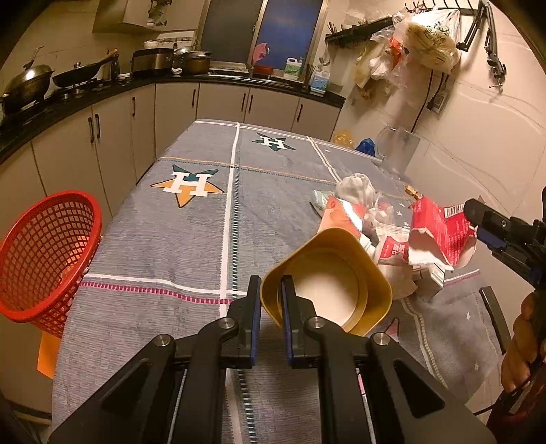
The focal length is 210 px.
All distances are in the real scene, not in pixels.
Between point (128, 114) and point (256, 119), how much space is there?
2.996 ft

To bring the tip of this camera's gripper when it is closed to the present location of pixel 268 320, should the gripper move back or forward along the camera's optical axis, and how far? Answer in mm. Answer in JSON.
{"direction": "forward", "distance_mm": 33}

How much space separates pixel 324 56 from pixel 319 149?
1.67 m

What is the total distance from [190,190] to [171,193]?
29 mm

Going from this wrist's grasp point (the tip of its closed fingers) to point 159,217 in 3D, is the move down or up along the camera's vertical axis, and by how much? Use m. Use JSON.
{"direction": "up", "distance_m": 0.046}

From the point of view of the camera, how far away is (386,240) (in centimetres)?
23.2

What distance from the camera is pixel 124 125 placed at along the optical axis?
0.92 m

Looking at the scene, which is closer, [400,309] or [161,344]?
[161,344]

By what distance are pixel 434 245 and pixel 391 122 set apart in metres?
1.01

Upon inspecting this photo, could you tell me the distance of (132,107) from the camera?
3.045 feet

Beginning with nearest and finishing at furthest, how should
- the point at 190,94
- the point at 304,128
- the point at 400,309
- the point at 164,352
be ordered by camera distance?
the point at 164,352, the point at 400,309, the point at 190,94, the point at 304,128

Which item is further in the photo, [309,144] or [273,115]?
[273,115]

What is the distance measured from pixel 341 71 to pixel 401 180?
1408 mm

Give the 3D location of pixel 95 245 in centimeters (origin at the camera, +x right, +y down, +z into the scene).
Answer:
(-18.0, 1.9, 15.9)

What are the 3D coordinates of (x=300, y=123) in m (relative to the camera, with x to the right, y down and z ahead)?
(0.221, -0.792, 1.456)

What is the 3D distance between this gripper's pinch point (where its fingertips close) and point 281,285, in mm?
21

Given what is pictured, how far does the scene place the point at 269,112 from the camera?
1.39 m

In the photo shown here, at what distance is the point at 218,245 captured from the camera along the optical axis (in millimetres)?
211

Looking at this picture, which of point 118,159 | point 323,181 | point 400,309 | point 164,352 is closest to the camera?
point 164,352

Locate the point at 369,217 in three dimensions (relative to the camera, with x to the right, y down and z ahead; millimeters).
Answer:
(130, -13, 258)

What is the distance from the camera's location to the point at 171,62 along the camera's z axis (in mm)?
1106

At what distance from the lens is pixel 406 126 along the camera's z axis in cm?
73.5

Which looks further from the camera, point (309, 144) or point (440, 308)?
point (309, 144)

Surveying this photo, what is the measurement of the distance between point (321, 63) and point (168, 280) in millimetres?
2094

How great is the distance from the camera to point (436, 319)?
191 mm

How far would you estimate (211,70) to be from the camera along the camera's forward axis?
1.49 meters

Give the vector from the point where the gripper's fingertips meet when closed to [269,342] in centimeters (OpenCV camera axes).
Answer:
(-0.1, 5.7, 1.9)
